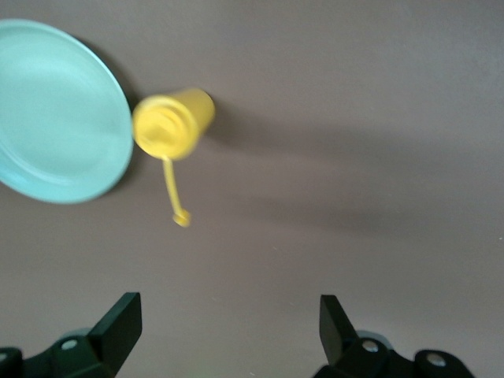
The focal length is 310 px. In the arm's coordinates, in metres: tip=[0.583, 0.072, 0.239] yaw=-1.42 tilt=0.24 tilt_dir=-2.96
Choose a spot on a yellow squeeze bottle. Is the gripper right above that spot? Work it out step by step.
Yellow squeeze bottle: at (170, 122)
Going straight down, the gripper lands at: (241, 170)
Gap right in the picture ≈ -0.046 m
Gap up in the picture ≈ 0.083 m
Picture right, in the arm's axes = (cos(yaw), sin(yaw)) = (cos(-1.42), sin(-1.42)) = (0.150, -0.989)
Picture up, in the arm's axes = (-sin(yaw), cos(yaw)) = (0.989, 0.150)
Move = gap right × picture right + gap up × picture up = -0.046 × (0.150, -0.989) + 0.083 × (0.989, 0.150) = (0.075, 0.058) m
Target = tip + move = (0.583, 0.072) + (0.075, 0.058) = (0.658, 0.130) m
Distance to move = √(0.075² + 0.058²) = 0.095 m
Lined up (within 0.02 m)? 0.095 ≥ 0.02, so no
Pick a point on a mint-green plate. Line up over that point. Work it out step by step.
Mint-green plate: at (67, 139)
Going straight down, the gripper lands at: (241, 170)
Gap right in the picture ≈ -0.213 m
Gap up in the picture ≈ 0.044 m
Picture right, in the arm's axes = (cos(yaw), sin(yaw)) = (cos(-1.42), sin(-1.42)) = (0.150, -0.989)
Picture up, in the arm's axes = (-sin(yaw), cos(yaw)) = (0.989, 0.150)
Move = gap right × picture right + gap up × picture up = -0.213 × (0.150, -0.989) + 0.044 × (0.989, 0.150) = (0.012, 0.217) m
Target = tip + move = (0.583, 0.072) + (0.012, 0.217) = (0.595, 0.289) m
Distance to move = √(0.012² + 0.217²) = 0.217 m
Lined up already (within 0.02 m)? 0.217 ≥ 0.02, so no
